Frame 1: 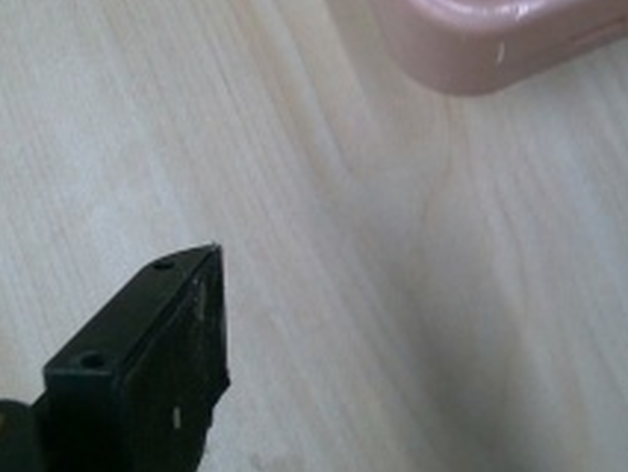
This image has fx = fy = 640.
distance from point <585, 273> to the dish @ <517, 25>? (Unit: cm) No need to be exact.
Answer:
6 cm
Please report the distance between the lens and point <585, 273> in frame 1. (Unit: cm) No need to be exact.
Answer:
15 cm
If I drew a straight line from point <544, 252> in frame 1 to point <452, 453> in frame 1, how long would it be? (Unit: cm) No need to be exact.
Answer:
5 cm
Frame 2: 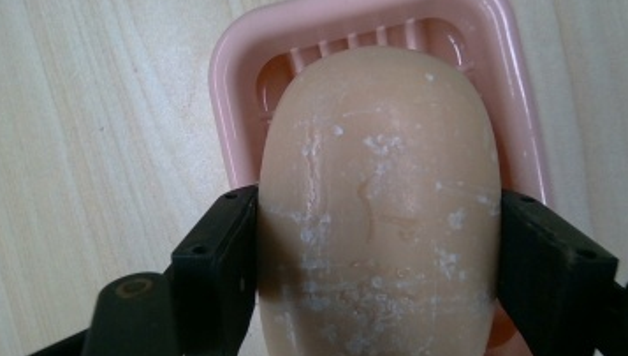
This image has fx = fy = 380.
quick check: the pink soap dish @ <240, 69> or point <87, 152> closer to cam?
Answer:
the pink soap dish @ <240, 69>
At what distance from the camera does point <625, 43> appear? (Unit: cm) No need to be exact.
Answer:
12 cm
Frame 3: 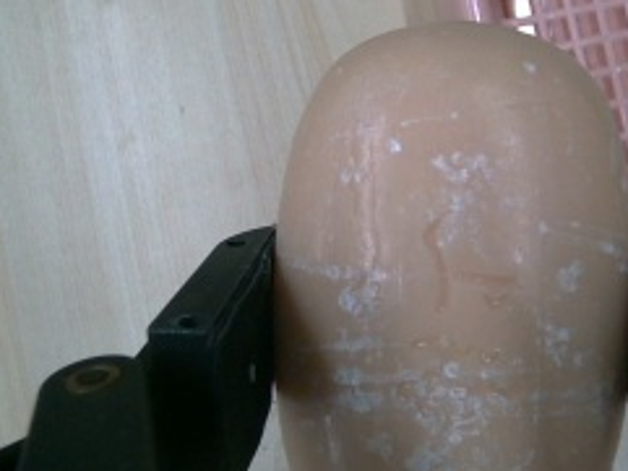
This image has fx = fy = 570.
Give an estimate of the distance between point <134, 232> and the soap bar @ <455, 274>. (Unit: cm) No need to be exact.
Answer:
14 cm
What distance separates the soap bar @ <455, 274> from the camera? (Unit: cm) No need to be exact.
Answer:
7 cm
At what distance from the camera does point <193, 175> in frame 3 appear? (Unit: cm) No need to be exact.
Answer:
18 cm
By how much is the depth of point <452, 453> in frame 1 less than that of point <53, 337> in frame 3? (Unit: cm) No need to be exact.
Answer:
4 cm
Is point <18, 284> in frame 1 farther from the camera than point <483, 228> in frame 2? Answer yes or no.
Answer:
yes
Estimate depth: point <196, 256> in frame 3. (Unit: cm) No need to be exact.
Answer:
18 cm
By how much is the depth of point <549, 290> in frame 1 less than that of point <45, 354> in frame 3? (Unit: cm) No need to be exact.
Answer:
4 cm
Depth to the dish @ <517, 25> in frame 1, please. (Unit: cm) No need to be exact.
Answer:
12 cm
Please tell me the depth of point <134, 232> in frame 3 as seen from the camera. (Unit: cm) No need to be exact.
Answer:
18 cm
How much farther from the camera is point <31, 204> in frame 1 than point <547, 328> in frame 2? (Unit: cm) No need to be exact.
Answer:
10 cm
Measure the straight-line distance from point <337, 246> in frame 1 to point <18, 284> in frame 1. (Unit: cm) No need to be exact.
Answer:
8 cm
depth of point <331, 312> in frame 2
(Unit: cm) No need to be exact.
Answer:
7 cm
